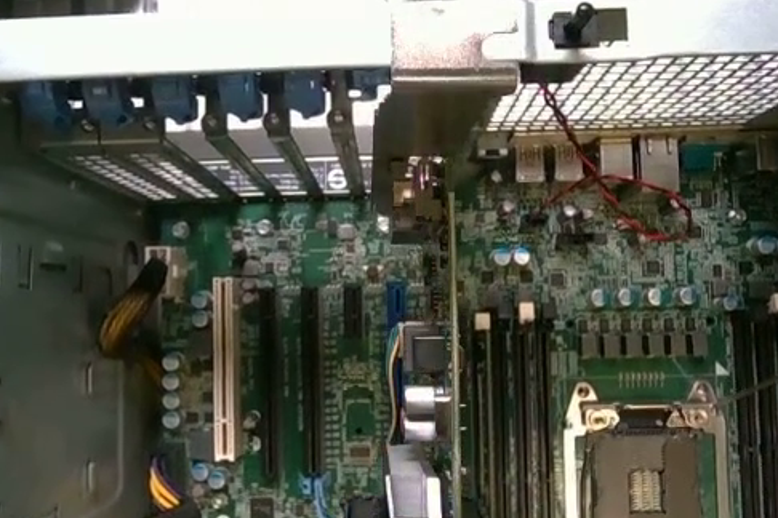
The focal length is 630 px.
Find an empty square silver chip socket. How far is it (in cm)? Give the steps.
Position in the image: (645, 485)
Edges: (564, 487), (727, 479)
Apparent size = √((727 - 564)² + (487 - 479)²) = 163 px
Real size ≈ 7.6 cm
Distance = focal length · real size / apparent size = 630 · 7.6 / 163 = 29.4 cm
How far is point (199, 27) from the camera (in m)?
0.161
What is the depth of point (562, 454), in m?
0.298
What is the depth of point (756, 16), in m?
0.155
